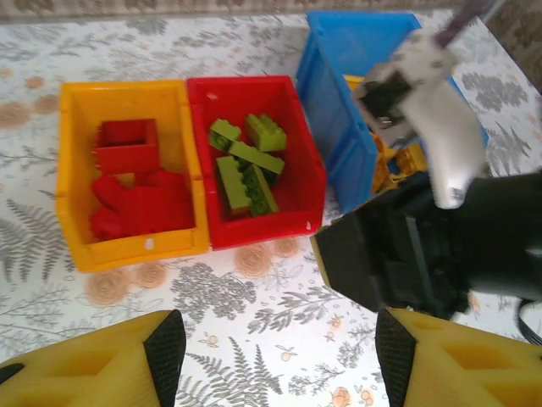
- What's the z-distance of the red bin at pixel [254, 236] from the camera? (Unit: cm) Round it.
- 34 centimeters
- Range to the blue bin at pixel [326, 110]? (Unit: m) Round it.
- 0.39 meters
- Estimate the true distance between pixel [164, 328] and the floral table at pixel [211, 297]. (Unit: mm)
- 266 millimeters
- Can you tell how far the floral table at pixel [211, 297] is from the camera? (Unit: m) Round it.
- 0.34 meters
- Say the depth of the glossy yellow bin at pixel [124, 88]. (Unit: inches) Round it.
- 13 inches
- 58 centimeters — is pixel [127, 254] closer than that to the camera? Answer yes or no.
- yes
